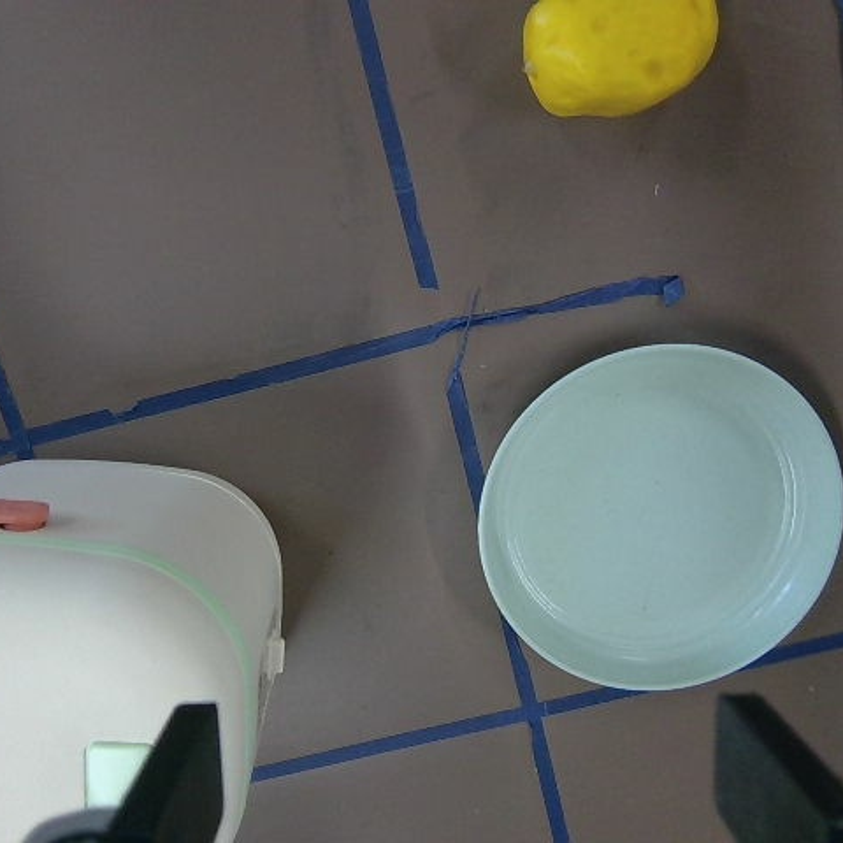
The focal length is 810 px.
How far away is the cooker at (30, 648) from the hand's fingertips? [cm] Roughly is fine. Around 20 cm, I'd say.
